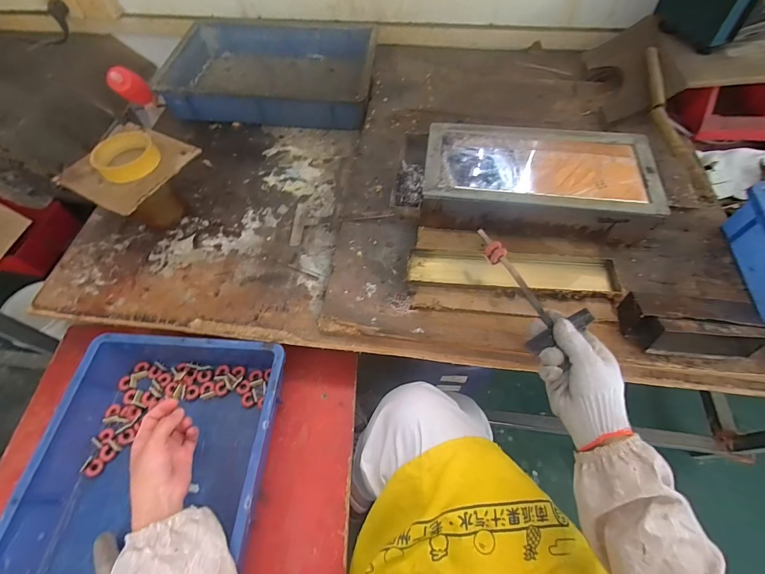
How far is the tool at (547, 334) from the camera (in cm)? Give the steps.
Edge pixels: (477, 231), (594, 320)
Actual span across the line of sight ≈ 18.9 cm
Span in the image = √((594 - 477)² + (320 - 231)²) = 147 px
Focal length ≈ 360 px
Distance from the camera = focal length × actual span / span in the image = 360 × 18.9 / 147 = 46.3 cm
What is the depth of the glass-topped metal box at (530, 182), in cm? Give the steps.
Edge pixels: (423, 176), (664, 190)
Actual span across the line of sight ≈ 38.1 cm
Span in the image = √((664 - 423)² + (190 - 176)²) = 241 px
Distance from the camera = focal length × actual span / span in the image = 360 × 38.1 / 241 = 56.9 cm
